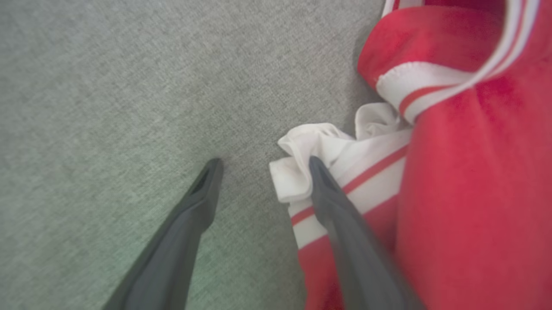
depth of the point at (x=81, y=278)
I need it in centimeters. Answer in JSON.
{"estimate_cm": 8.8}

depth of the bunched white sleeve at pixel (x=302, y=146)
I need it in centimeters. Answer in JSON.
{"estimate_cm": 9.8}

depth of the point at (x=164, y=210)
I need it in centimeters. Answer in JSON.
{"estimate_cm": 9.3}

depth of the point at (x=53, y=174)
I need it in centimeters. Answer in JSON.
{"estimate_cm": 8.7}

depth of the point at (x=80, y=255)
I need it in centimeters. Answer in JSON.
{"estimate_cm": 8.8}

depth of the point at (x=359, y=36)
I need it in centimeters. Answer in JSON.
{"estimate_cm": 10.9}

